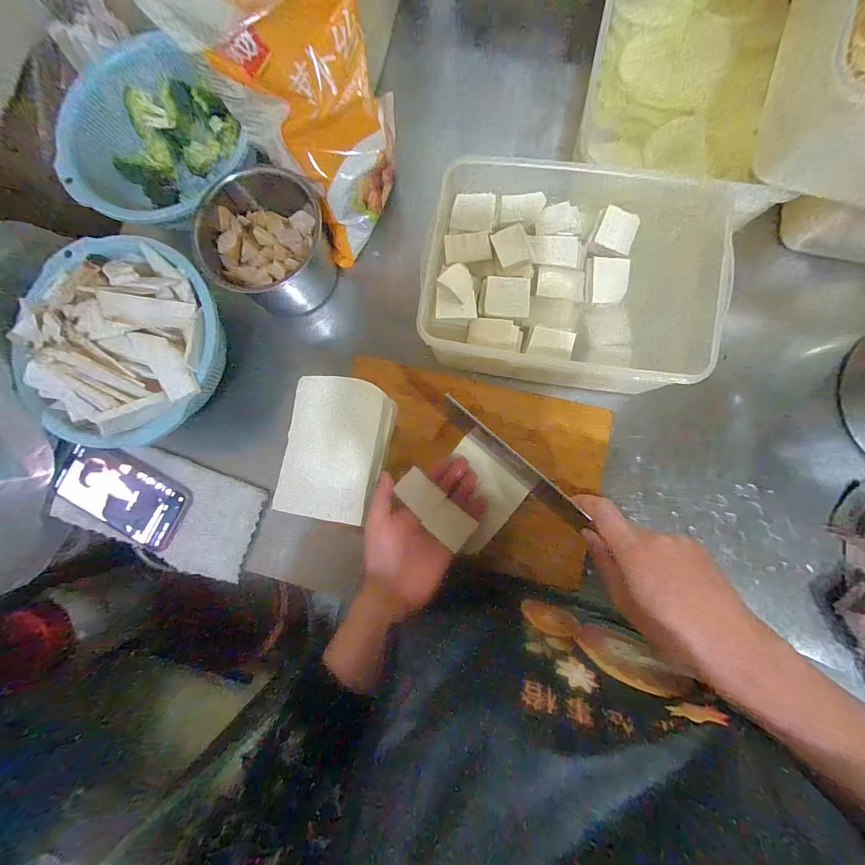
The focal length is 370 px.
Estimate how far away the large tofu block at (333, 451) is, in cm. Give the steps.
Edge pixels: (351, 377), (321, 520)
Real span ≈ 14.6 cm
Span in pixels = sqrt((351 - 321)^2 + (520 - 377)^2) = 146 px
Depth = focal length * real span / span in pixels = 370 * 14.6 / 146 = 37.0 cm
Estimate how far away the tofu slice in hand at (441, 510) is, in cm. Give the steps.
Edge pixels: (400, 478), (468, 540)
Real span ≈ 8.9 cm
Span in pixels = sqrt((468 - 400)^2 + (540 - 478)^2) = 92 px
Depth = focal length * real span / span in pixels = 370 * 8.9 / 92 = 35.8 cm
